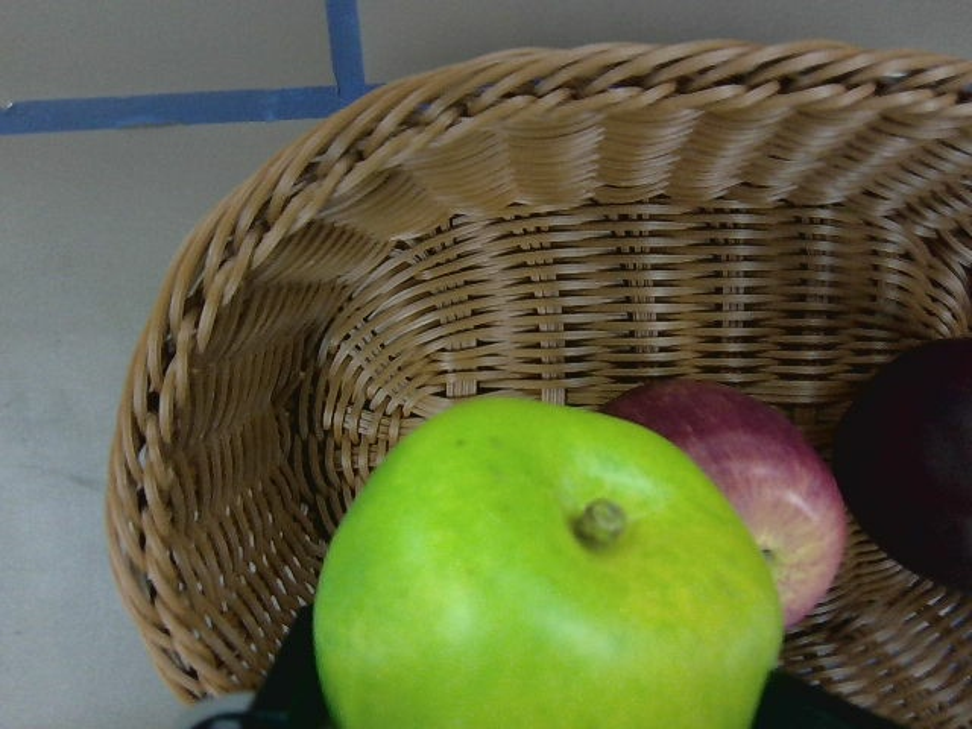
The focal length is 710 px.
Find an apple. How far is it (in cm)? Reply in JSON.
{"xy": [538, 565], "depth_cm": 10.2}
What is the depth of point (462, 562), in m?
0.102
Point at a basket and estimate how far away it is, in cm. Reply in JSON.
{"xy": [568, 227], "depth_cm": 24.3}
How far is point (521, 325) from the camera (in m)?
0.245
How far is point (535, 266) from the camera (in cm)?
24.1
